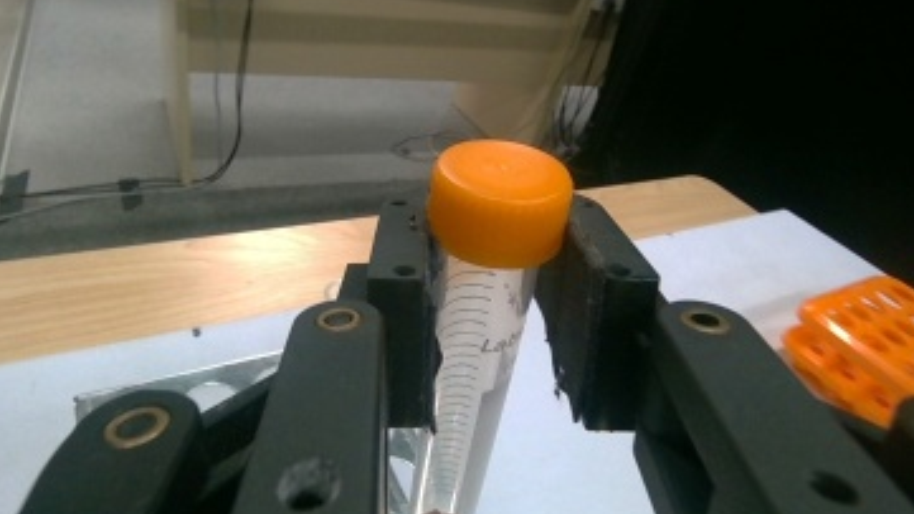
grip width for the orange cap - 24 millimetres
